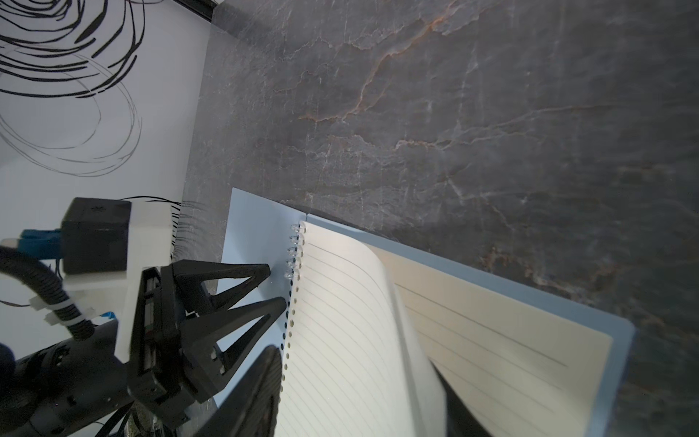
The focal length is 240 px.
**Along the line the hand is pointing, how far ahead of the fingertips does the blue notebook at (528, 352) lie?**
Approx. 5 mm

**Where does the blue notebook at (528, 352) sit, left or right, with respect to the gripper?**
Right

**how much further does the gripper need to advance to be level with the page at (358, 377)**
Approx. 37 mm

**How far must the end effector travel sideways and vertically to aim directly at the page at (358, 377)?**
Right 9 mm and down 70 mm

